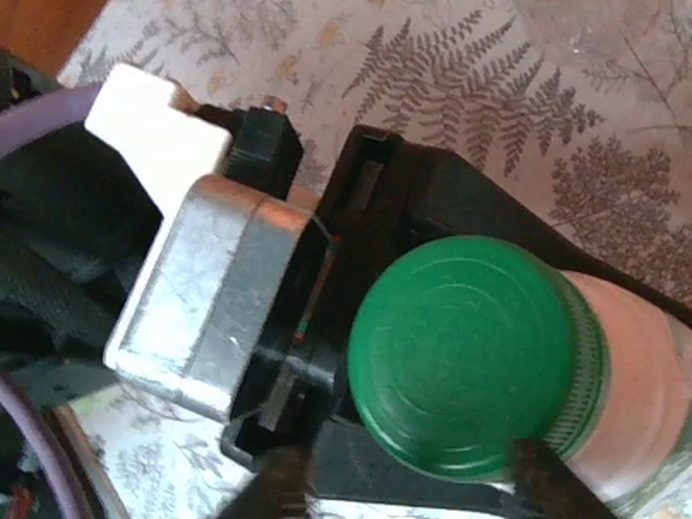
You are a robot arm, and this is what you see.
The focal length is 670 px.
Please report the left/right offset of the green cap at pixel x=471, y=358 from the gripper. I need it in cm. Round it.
Around 1 cm to the right.
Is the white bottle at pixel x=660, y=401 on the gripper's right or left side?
Easy: right.
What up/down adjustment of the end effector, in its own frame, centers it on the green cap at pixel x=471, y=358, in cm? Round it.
Move 1 cm up.
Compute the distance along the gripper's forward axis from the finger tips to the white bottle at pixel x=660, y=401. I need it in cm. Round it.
About 3 cm along the axis.
